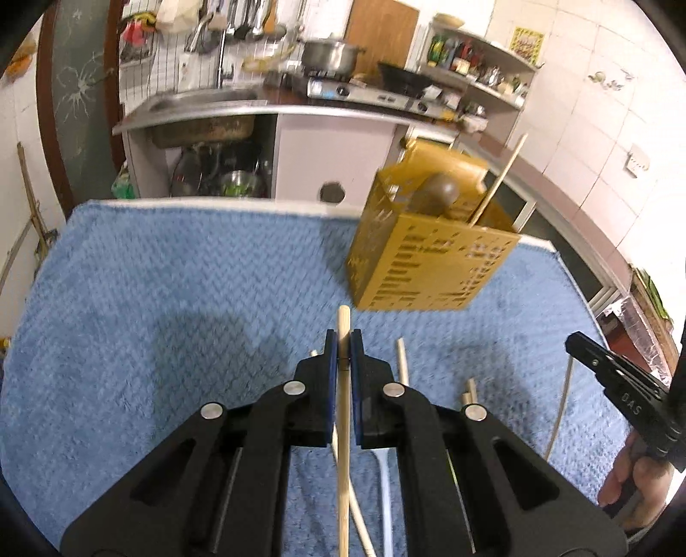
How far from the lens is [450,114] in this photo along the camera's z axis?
123.8 centimetres

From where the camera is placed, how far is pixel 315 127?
931 millimetres

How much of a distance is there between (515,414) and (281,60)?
157.7 centimetres

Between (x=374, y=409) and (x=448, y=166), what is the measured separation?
0.248m

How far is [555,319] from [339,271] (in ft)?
1.294

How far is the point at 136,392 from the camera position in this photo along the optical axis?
0.165m

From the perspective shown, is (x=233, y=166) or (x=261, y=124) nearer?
(x=261, y=124)

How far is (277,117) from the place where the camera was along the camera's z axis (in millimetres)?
825

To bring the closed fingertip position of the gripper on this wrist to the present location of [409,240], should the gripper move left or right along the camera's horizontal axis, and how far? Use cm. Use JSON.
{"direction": "right", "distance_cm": 5.6}

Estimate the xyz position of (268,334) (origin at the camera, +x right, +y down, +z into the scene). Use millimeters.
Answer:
(-71, 58, 242)

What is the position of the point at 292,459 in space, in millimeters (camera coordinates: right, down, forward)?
(-40, 148, 170)

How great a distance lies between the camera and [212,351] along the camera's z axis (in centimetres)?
21.5

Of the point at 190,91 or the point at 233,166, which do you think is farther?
the point at 233,166

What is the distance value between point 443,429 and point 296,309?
216mm

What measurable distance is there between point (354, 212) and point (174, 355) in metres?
0.315

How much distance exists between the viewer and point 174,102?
0.736 m

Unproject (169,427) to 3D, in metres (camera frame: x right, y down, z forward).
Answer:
(-0.144, 0.128, 0.157)

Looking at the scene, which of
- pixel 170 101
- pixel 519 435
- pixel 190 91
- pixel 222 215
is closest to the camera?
pixel 519 435

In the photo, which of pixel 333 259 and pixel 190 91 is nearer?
pixel 333 259

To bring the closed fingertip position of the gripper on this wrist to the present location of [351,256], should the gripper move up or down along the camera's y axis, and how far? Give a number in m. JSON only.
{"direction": "up", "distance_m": 0.055}

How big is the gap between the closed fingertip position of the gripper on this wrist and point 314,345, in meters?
0.122

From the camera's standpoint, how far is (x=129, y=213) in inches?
11.72

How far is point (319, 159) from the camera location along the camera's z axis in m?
1.066

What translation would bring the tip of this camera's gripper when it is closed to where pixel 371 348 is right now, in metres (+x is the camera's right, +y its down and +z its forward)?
(0.029, 0.041, 0.126)

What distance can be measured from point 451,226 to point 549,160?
163.8 cm

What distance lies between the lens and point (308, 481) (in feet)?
0.526

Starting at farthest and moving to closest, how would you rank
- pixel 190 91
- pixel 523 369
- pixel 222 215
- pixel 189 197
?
pixel 189 197
pixel 190 91
pixel 222 215
pixel 523 369
